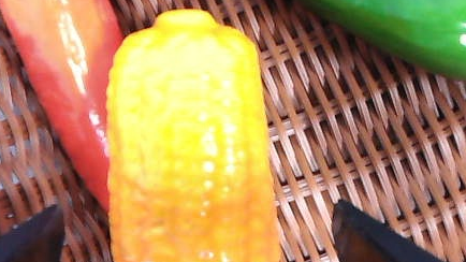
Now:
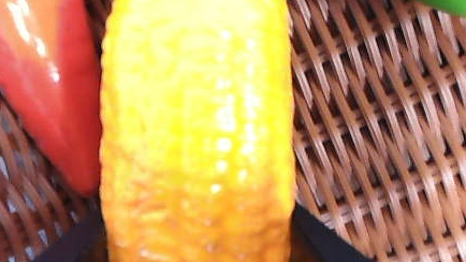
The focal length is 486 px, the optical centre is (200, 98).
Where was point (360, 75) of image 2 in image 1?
[368, 126]
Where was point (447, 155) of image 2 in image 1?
[446, 198]
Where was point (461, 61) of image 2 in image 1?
[456, 116]
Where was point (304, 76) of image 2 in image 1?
[319, 126]
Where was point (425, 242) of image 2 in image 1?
out of view
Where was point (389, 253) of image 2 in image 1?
out of view
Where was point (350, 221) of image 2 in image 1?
hidden
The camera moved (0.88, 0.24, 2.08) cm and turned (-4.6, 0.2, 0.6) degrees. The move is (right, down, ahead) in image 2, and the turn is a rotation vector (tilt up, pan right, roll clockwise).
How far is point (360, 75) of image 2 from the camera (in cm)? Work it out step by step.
Same point in image 1: (368, 126)
Lens distortion: small
With the camera's turn undone = (368, 126) rotated by (4.6, -0.2, -0.6) degrees = (366, 85)
Disparity in y = 85 - 75 = 10 px
Pixels from centre = 85 - 98 = -13 px
Depth = (focal length · move down - pixels from centre · move ahead) / disparity = (486 · 0.24 - (-13) · 2.08) / 10 = (116.64 - (-27.04)) / 10 = 143.68 / 10 = 14.4 cm
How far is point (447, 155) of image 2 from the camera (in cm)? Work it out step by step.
Same point in image 1: (446, 198)
Lens distortion: small
With the camera's turn undone = (446, 198) rotated by (4.6, -0.2, -0.6) degrees = (442, 155)
Disparity in x = 442 - 447 = -5 px, too small to triangulate
Estimated depth ≈ 14.2 cm
